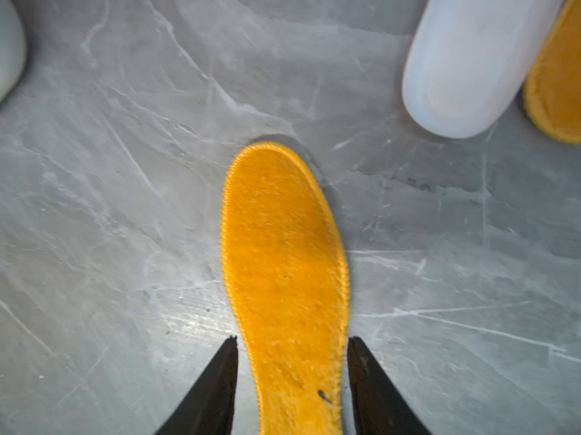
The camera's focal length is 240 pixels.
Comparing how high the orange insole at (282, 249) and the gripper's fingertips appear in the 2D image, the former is higher.
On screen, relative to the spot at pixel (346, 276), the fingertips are lower.
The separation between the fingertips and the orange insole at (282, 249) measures 2.7 inches.
